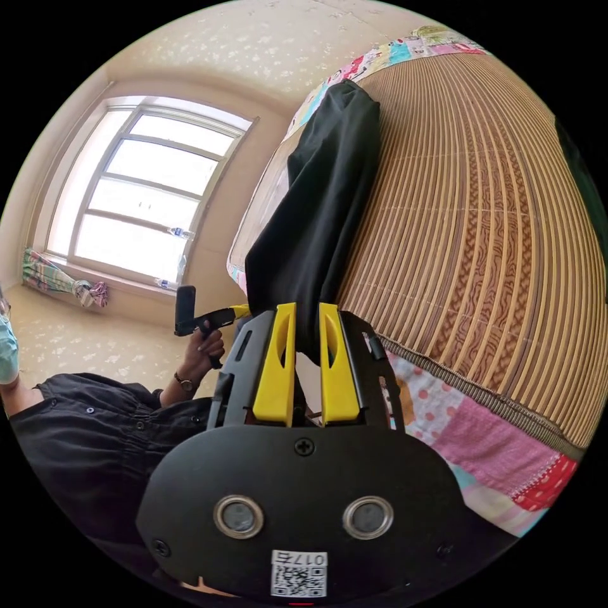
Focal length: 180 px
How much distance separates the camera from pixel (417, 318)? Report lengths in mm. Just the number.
148
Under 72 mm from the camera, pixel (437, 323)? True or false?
false
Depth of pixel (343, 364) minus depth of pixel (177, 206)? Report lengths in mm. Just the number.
-1239
